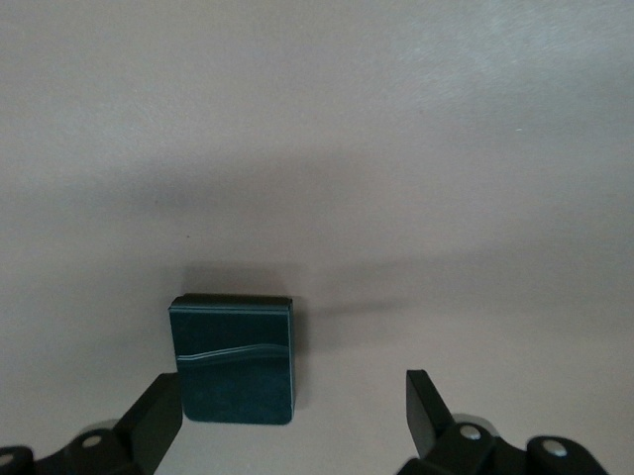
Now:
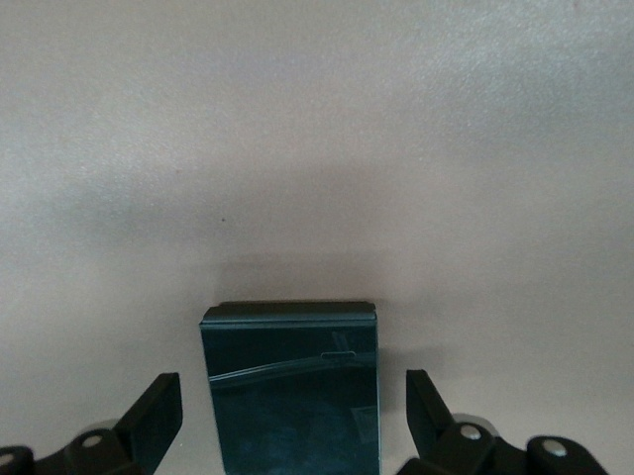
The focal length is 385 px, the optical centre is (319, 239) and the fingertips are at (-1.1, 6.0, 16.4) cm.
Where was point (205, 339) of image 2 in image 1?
[174, 322]
